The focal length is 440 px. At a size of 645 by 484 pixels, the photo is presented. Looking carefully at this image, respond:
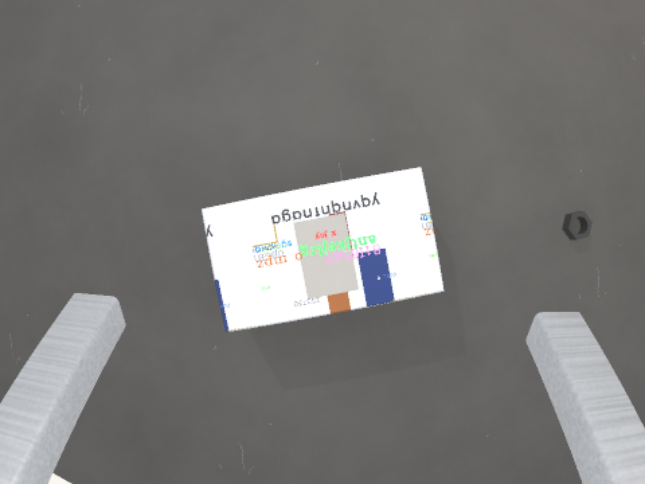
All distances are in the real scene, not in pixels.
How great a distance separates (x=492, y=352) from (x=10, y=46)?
390mm

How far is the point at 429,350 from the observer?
9.71 inches

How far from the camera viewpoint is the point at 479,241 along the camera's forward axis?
24.6cm

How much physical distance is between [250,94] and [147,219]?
3.73 inches

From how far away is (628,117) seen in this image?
0.243 m

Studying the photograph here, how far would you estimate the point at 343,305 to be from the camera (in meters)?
0.206

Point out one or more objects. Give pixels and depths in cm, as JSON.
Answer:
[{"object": "box", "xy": [323, 249], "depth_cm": 20.6}, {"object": "nut", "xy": [583, 225], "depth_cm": 24.1}]

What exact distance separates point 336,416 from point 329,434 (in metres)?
0.013

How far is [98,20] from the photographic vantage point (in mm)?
246

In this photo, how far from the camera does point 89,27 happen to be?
246 millimetres

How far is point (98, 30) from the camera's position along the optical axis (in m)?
0.246

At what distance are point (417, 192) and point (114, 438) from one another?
0.787ft

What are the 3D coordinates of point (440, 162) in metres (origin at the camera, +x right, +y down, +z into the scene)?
(0.067, -0.046, 0.245)

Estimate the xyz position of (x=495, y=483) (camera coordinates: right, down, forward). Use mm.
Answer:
(113, 159, 247)

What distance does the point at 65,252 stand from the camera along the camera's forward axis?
0.248 metres
